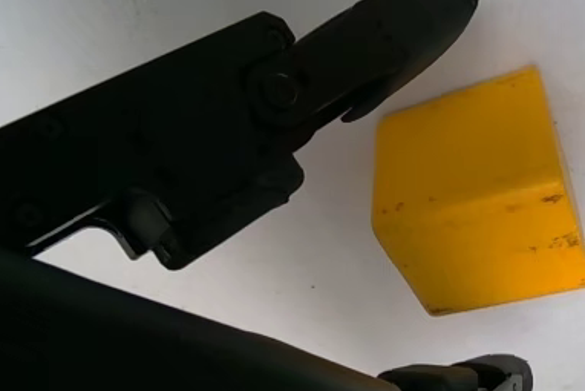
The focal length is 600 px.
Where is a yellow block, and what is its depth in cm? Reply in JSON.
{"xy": [477, 227], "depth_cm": 15.0}
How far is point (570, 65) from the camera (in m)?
0.170
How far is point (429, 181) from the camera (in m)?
0.156
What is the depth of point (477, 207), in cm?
14.5
